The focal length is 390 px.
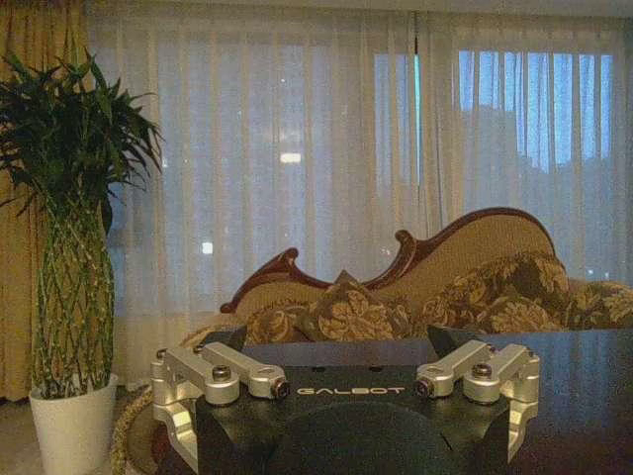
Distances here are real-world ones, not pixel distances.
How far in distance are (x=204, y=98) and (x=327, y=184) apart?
0.945 m

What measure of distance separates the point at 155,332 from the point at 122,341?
0.689ft

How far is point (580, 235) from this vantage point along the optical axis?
2714 millimetres

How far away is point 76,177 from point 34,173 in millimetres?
148

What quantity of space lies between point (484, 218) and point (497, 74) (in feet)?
4.151

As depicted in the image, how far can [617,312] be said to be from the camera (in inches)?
58.14

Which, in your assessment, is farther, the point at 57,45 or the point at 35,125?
the point at 57,45

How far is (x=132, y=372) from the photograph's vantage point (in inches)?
96.56

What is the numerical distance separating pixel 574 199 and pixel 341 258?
1.687 m

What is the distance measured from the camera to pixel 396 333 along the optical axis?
61.54 inches

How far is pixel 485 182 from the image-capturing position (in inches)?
104.64

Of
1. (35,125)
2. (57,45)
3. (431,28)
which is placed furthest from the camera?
(431,28)

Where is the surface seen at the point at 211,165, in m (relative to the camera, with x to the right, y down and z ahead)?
(-0.676, -0.487, 2.466)

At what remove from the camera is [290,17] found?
2460mm

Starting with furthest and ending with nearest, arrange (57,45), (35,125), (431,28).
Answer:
(431,28)
(57,45)
(35,125)

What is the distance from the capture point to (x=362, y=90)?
8.312 ft

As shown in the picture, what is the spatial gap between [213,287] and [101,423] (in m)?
0.995

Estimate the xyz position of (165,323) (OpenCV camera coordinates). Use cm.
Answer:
(-96.9, 51.1, 247.3)

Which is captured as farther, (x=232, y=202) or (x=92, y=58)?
(x=232, y=202)

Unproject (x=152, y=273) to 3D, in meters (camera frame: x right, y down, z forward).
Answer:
(-1.043, 0.195, 2.455)

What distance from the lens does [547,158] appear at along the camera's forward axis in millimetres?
2685

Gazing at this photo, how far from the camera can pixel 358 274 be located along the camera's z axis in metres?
2.583

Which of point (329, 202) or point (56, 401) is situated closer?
point (56, 401)
